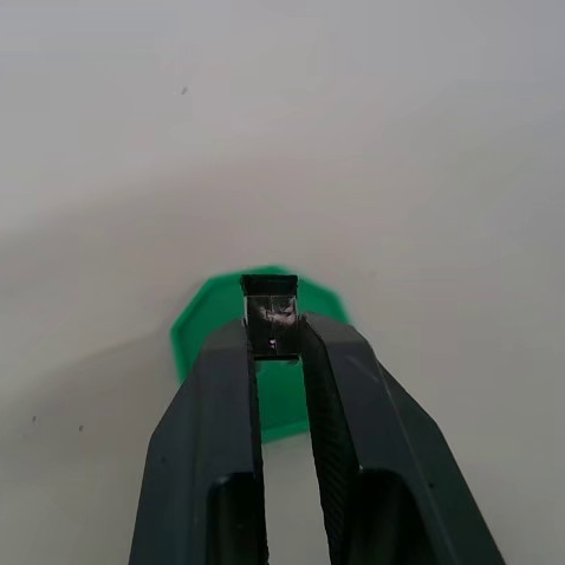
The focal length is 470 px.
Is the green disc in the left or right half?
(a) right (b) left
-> (b) left
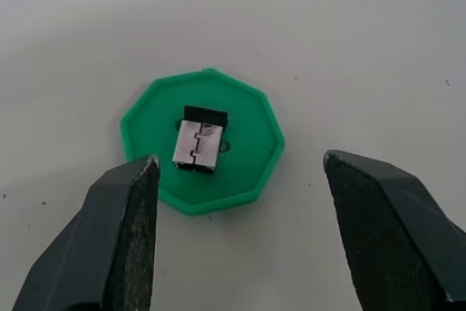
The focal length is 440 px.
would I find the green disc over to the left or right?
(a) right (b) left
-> (b) left
